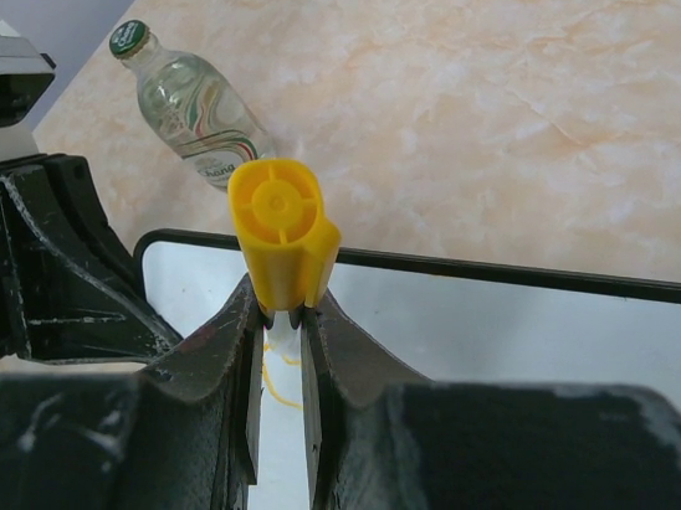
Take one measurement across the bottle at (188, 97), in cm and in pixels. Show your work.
True size ≈ 6.2 cm
Endpoints: (153, 130), (218, 71)
Apparent size = √((218 - 153)² + (130 - 71)²) = 88 px
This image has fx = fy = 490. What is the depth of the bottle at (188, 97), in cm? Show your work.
Depth = focal length · true size / apparent size = 490 · 6.2 / 88 = 34.5 cm
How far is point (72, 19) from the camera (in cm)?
64.4
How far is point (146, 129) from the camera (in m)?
0.520
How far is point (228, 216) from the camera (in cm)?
42.4
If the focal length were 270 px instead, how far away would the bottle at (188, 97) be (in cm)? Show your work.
Depth = focal length · true size / apparent size = 270 · 6.2 / 88 = 19.0 cm
